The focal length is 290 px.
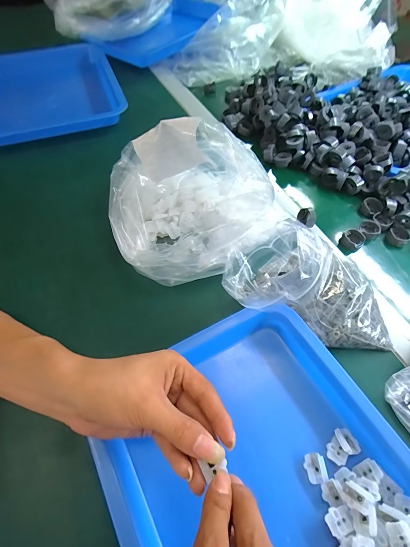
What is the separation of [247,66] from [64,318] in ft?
2.062

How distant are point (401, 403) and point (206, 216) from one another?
0.296m

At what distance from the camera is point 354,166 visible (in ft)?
1.520

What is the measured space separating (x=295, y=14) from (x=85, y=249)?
2.371ft

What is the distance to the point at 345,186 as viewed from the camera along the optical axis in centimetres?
46.2

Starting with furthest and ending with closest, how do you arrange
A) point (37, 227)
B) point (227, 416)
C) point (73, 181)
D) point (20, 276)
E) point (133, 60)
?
1. point (133, 60)
2. point (73, 181)
3. point (37, 227)
4. point (20, 276)
5. point (227, 416)

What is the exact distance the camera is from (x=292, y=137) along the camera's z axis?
47.5 cm

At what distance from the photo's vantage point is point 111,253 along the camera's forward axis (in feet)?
1.259

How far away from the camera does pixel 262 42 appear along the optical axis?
0.617m

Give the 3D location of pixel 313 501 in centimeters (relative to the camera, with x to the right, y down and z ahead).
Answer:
(8.9, 18.7, 24.2)

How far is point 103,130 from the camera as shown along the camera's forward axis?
0.518 metres

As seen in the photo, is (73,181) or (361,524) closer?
(361,524)

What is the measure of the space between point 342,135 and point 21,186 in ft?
1.697

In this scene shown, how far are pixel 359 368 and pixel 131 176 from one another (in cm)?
33.7

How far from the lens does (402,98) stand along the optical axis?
0.512 m

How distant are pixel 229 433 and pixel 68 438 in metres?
0.156

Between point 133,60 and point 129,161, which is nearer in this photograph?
point 129,161

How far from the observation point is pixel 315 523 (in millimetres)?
234

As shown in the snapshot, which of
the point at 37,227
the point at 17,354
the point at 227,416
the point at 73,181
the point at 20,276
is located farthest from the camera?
the point at 73,181

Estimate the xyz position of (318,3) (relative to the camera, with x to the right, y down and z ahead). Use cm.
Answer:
(25.1, -59.8, 65.3)

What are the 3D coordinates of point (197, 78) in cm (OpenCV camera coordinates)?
(-1.6, -41.2, 62.6)

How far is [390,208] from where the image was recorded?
42.3cm

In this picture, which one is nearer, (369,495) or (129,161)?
(369,495)
